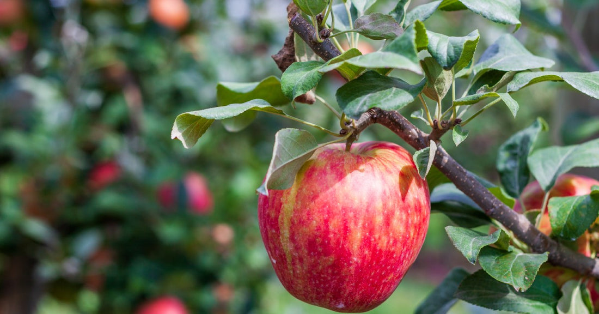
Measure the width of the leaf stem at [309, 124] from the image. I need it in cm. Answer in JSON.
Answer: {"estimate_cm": 0.2}
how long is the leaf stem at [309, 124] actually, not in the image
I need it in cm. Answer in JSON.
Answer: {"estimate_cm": 3.9}
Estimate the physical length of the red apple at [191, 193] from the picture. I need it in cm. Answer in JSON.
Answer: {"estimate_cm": 6.8}
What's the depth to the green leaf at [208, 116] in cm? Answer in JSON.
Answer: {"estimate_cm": 37.9}
